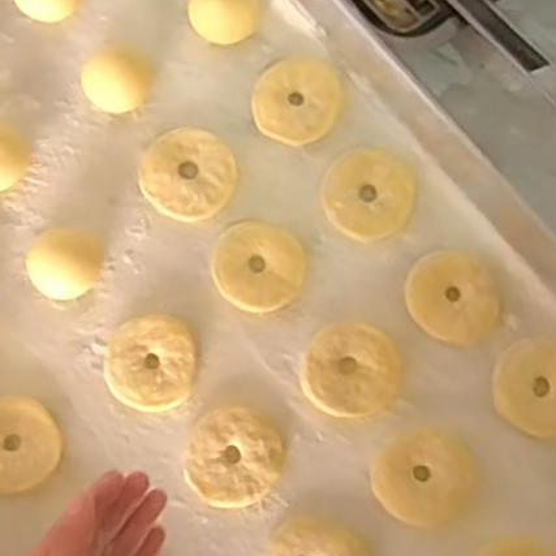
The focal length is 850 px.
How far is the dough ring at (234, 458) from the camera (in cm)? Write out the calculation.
Opposite edges: (234, 405), (234, 511)
Actual span ≈ 6.5 cm
Span in the image = 511 - 405 = 106 px
Distance from the camera = focal length × actual span / span in the image = 850 × 6.5 / 106 = 52.1 cm
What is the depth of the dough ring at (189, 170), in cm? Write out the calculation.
Opposite edges: (138, 174), (239, 174)
Actual span ≈ 6.6 cm
Span in the image = 239 - 138 = 101 px
Distance from the camera = focal length × actual span / span in the image = 850 × 6.6 / 101 = 55.5 cm
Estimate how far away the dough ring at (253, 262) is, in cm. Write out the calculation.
Opposite edges: (210, 268), (307, 268)
Actual span ≈ 6.2 cm
Span in the image = 307 - 210 = 97 px
Distance from the camera = focal length × actual span / span in the image = 850 × 6.2 / 97 = 54.3 cm
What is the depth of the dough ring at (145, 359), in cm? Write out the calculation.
Opposite edges: (153, 315), (153, 415)
Actual span ≈ 6.3 cm
Span in the image = 415 - 315 = 100 px
Distance from the camera = focal length × actual span / span in the image = 850 × 6.3 / 100 = 53.5 cm
